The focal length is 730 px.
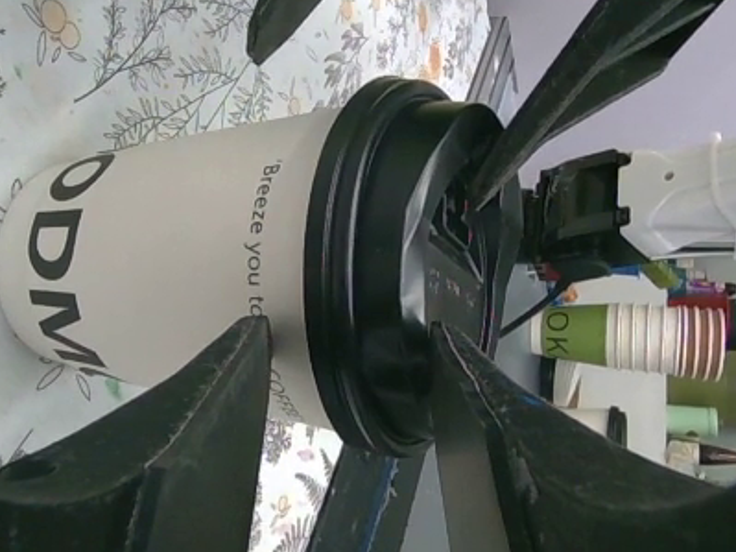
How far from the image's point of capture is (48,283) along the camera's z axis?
18.1 centimetres

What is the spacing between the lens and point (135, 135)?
24.1 cm

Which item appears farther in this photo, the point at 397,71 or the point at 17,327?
the point at 397,71

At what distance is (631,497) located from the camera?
0.215 feet

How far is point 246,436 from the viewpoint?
118 mm

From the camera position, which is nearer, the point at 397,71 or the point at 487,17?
the point at 397,71

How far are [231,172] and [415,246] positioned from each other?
4.7 cm

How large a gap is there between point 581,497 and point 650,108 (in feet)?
2.651

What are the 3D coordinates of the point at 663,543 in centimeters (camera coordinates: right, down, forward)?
(1.8, 1.6, 4.5)

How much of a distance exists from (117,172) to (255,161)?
0.046 meters

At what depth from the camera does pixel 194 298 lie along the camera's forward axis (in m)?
0.158

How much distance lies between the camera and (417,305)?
0.145 meters

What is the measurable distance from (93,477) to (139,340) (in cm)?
10.4

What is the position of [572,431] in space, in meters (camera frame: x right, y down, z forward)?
(0.025, 0.019, 0.090)

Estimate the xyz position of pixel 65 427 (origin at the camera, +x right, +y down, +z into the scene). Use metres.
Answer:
(-0.091, 0.045, 0.217)

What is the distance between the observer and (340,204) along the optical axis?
141mm

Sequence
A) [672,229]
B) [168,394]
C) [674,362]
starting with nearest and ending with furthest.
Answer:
[168,394] → [672,229] → [674,362]

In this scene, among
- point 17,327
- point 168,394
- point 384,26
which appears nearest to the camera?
point 168,394

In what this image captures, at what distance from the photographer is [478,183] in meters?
0.164

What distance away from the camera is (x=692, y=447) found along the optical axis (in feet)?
8.805

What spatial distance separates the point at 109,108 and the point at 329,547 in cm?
26.7

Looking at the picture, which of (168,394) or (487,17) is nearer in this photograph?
(168,394)

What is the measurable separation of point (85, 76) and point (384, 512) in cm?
33.3
